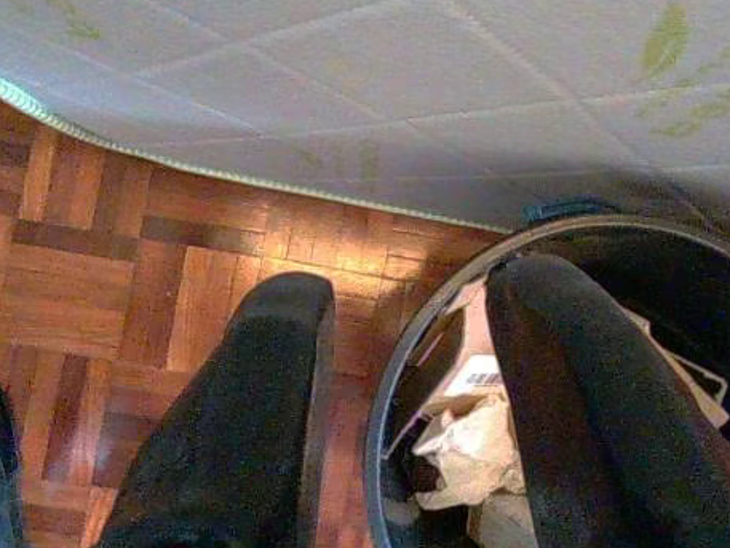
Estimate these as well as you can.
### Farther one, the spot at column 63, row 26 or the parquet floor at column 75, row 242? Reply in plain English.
The more distant is the parquet floor at column 75, row 242.

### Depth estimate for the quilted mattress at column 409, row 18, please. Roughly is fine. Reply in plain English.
It's 227 millimeters away.

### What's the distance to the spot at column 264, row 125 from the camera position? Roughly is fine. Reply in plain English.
Estimated at 407 millimeters.

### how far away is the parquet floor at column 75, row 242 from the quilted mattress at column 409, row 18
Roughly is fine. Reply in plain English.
That's roughly 530 millimeters.

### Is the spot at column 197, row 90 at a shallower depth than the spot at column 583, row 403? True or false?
false

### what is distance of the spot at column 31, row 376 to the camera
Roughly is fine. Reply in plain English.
Maybe 659 millimeters.

